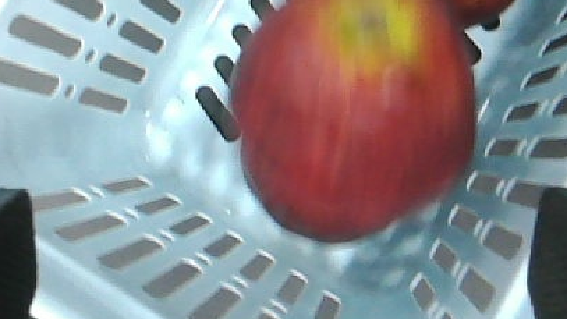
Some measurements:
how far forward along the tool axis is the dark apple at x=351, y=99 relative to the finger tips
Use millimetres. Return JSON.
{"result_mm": 82}
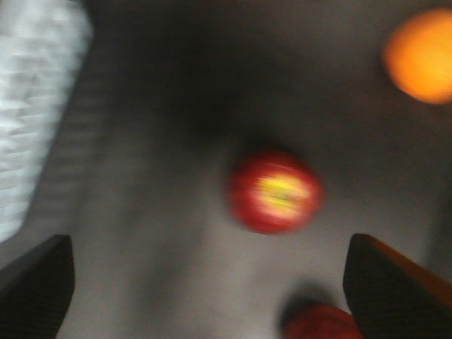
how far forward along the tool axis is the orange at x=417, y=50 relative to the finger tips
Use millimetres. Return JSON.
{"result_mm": 256}
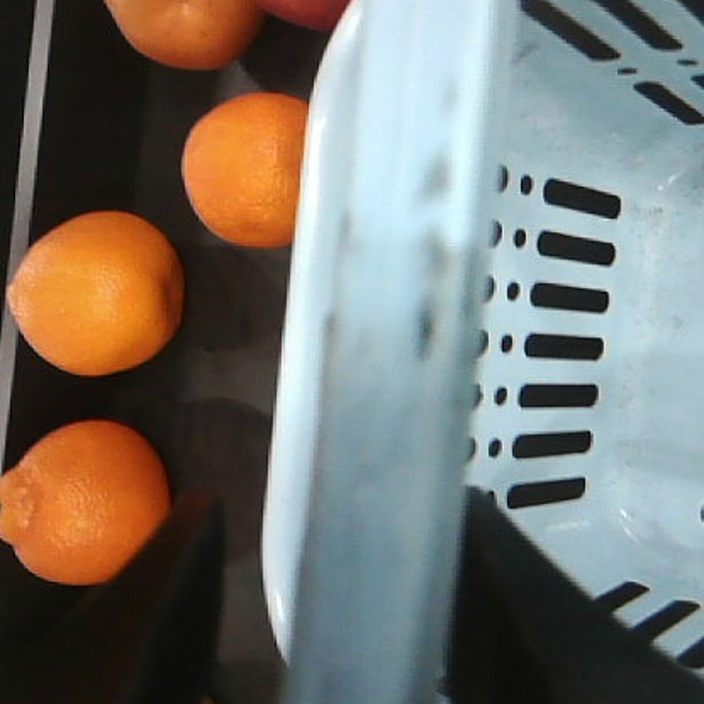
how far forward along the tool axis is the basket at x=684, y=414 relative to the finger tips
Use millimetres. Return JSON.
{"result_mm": 152}
